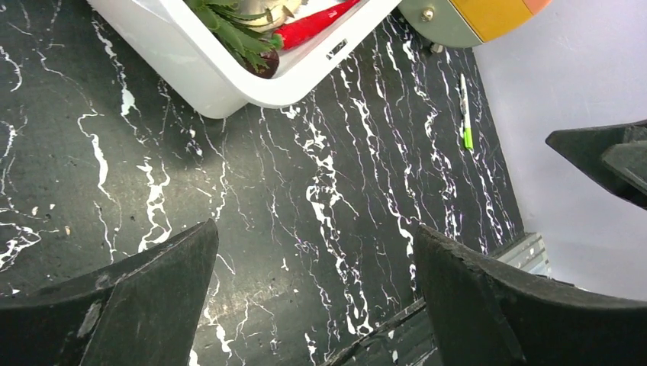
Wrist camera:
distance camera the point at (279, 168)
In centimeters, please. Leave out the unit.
41.3
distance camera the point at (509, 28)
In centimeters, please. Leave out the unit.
53.6
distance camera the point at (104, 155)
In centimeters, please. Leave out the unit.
30.9
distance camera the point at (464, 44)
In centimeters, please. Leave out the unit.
58.5
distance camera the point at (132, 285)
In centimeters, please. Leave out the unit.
8.3
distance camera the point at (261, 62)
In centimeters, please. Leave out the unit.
36.0
